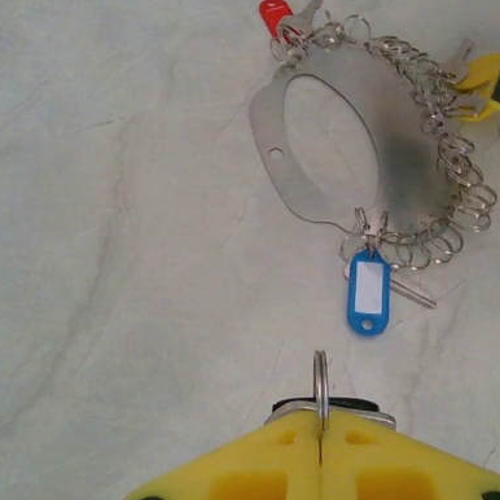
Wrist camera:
Which arrow key, left or right, moves a cursor on this image from the blue oblong plastic tag at column 368, row 295 toward the red tag at column 273, row 17? -> left
After the wrist spins the camera half a turn around its viewing axis, where would the blue oblong plastic tag at column 368, row 295 be relative to the red tag at column 273, row 17: left or right? -> left
If the photo were a map with north at the top, would the red tag at column 273, row 17 be north of the blue oblong plastic tag at column 368, row 295? -> yes
